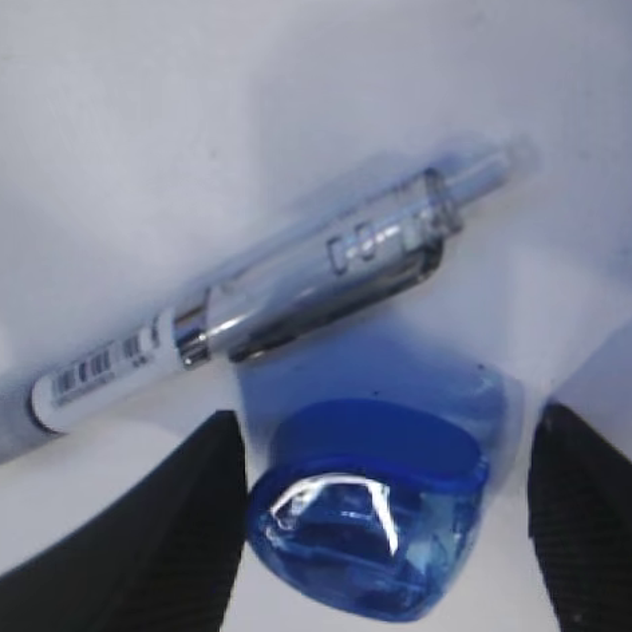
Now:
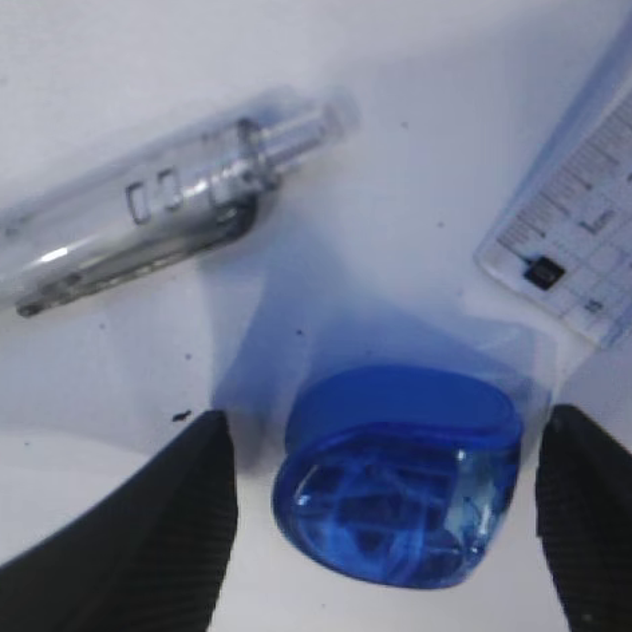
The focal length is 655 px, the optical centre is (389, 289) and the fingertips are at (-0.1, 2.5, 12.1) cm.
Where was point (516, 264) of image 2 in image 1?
out of view
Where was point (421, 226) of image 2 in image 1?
[601, 256]
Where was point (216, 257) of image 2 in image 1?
[409, 296]
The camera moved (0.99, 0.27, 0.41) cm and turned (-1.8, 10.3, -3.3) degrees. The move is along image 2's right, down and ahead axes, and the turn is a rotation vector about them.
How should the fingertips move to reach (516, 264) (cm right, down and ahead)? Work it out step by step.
In image 1: out of view, so can't triangulate
Estimated depth ≈ 10.6 cm
Right of the camera = (x - centre x) · depth / focal length = (516 - 389) · 10.6 / 655 = 2.1 cm
Down from the camera = (y - centre y) · depth / focal length = (264 - 289) · 10.6 / 655 = -0.4 cm
From the fingertips = (right, down, depth) - fingertips = (2.1, -0.4, 10.6) - (-0.1, 2.5, 12.1) = (2.2, -2.9, -1.5) cm
Would the fingertips close on that exact spot? no
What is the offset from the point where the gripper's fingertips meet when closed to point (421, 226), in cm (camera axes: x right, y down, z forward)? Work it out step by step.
In image 1: (601, 256)
Lens distortion: small
Corrected for the turn = (601, 256) rotated by (1.8, -10.3, 3.3) degrees = (479, 246)
Parallax in x = 479 - 421 = 58 px
Pixels from centre = 479 - 389 = 90 px
Depth = (focal length · move right - pixels from centre · move ahead) / parallax = (655 · 0.99 - 90 · 0.41) / 58 = (648.45 - 36.9) / 58 = 611.55 / 58 = 10.5 cm
Right of the camera = (x - centre x) · depth / focal length = (421 - 389) · 10.5 / 655 = 0.5 cm
Down from the camera = (y - centre y) · depth / focal length = (226 - 289) · 10.5 / 655 = -1.0 cm
From the fingertips = (right, down, depth) - fingertips = (0.5, -1.0, 10.5) - (-0.1, 2.5, 12.1) = (0.6, -3.5, -1.6) cm
Would the fingertips close on that exact spot? no
